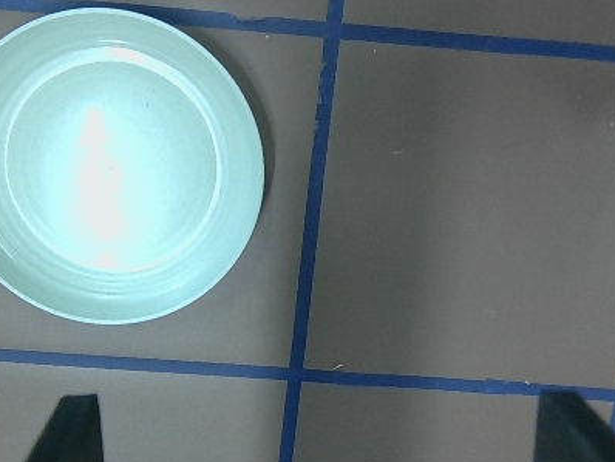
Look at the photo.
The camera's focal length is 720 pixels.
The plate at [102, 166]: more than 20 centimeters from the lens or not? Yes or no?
Yes

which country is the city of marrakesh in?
morocco

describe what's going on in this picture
a pale mint-colored plate sits on a grey surface, partly cut off at the left edge of the view. the surface is divided into a grid by dark blue lines, and the rest of it is mostly empty. two dark gripper tips poke in at the bottom corners.

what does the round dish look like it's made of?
probably plastic

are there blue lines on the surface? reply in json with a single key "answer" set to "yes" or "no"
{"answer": "yes"}

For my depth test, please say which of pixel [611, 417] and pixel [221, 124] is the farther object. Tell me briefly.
Pixel [611, 417], I'd say.

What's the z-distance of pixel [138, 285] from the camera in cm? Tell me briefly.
47.4 centimeters from the camera.

